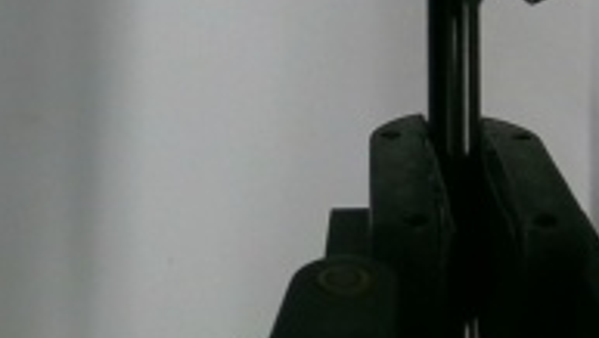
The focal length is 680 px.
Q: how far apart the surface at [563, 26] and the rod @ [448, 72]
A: approximately 21.5 centimeters
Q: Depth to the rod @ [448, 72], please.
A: approximately 8.4 centimeters
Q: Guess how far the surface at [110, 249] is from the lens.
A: approximately 18.9 centimeters
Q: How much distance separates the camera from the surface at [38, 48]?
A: approximately 18.0 centimeters
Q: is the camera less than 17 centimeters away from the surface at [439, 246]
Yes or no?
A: yes
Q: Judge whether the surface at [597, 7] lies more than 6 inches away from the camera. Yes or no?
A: yes
